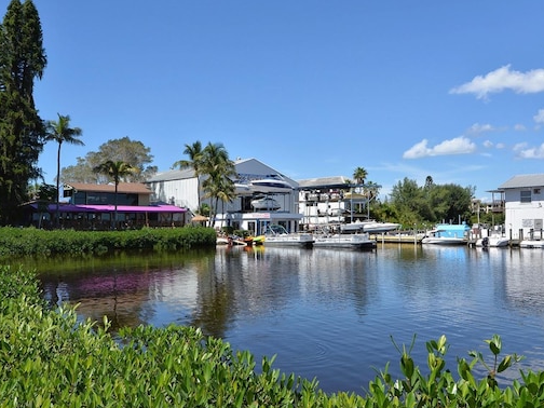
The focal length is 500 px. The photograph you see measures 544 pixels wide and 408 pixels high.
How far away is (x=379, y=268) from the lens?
34.2 m

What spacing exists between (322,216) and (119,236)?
121ft

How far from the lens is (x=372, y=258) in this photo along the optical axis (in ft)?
139

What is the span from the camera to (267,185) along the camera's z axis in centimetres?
7214

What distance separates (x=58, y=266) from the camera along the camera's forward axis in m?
32.4

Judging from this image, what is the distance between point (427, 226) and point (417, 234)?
39.1ft

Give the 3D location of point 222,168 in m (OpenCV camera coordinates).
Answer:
(-6.28, -4.47, 63.28)

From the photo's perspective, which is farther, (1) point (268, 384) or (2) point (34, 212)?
(2) point (34, 212)

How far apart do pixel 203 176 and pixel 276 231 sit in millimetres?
13693

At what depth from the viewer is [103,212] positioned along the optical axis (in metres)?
59.6

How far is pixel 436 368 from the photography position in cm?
367

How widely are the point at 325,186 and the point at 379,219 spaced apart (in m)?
18.6

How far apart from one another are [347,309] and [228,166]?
1873 inches

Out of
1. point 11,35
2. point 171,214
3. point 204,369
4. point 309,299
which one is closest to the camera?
point 204,369

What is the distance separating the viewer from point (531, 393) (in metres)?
3.39

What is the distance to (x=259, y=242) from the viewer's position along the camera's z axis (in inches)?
2255

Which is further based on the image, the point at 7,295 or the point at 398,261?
the point at 398,261

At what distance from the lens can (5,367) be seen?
4.43 meters

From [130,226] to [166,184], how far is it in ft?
60.8

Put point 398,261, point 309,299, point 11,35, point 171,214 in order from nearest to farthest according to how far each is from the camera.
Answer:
point 309,299 → point 398,261 → point 11,35 → point 171,214

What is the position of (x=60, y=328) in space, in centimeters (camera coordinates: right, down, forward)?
(-251, 148, 583)

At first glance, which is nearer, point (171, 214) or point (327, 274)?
point (327, 274)

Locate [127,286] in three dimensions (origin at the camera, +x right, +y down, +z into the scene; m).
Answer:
(-7.13, 4.08, 24.41)
